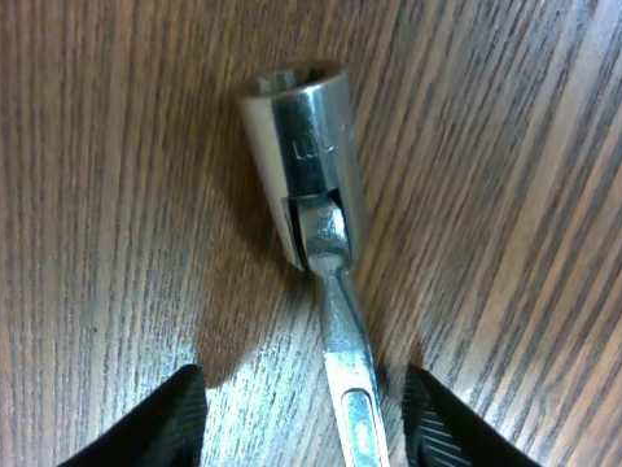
Prompt: Which of these two is further from the camera: the point at (320, 426), the point at (487, 444)?
Response: The point at (320, 426) is further away.

Prompt: Which of these two is further from the camera: the point at (7, 347), the point at (380, 119)?
Response: The point at (7, 347) is further away.

Prompt: Give me the range from the camera to the point at (201, 219).
Response: Close to 9cm.

